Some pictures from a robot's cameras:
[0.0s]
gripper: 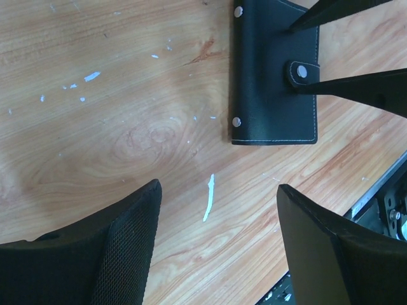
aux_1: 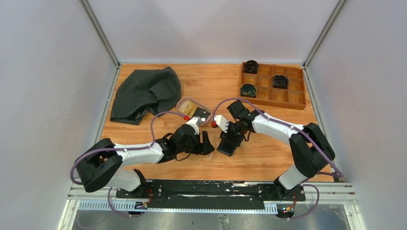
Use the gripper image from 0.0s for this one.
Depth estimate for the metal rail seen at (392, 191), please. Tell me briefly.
Somewhere near 32.1 cm.
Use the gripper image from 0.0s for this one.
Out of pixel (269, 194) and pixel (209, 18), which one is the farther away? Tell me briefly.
pixel (269, 194)
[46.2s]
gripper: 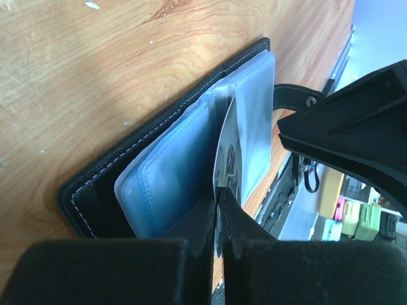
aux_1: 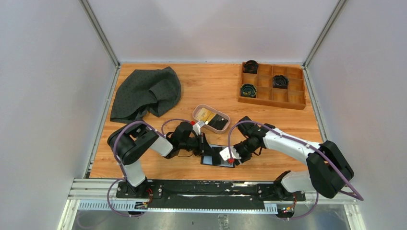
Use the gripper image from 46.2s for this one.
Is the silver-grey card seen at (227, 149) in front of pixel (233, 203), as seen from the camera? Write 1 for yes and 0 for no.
0
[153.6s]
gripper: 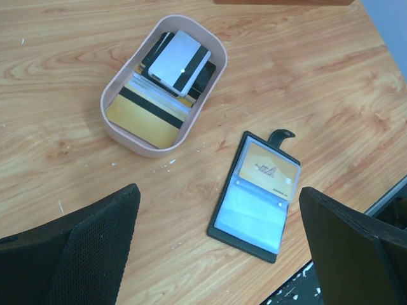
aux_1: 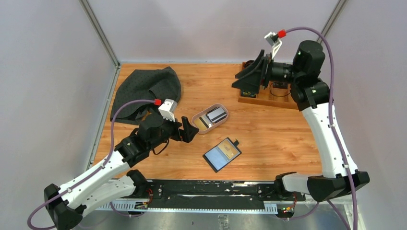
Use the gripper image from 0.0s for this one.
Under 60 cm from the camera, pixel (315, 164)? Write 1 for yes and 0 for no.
1
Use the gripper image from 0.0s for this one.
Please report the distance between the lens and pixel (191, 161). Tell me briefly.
Somewhere near 18.6 cm.
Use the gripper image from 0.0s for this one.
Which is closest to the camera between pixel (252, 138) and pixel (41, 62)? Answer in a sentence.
Pixel (41, 62) is the nearer one.
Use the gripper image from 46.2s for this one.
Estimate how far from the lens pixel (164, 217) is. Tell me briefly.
Roughly 10.6 cm.
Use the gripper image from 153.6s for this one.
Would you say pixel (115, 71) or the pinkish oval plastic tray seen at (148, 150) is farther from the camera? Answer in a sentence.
It's pixel (115, 71).
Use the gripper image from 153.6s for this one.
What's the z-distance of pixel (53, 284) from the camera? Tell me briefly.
Depth: 7.5 cm.
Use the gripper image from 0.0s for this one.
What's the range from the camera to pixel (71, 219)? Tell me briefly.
15.2 cm or so.
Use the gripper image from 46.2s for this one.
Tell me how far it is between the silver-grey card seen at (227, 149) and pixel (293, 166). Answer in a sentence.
The distance is about 24.0 cm.
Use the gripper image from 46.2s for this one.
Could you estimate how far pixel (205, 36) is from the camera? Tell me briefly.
Somewhere near 12.8 cm.
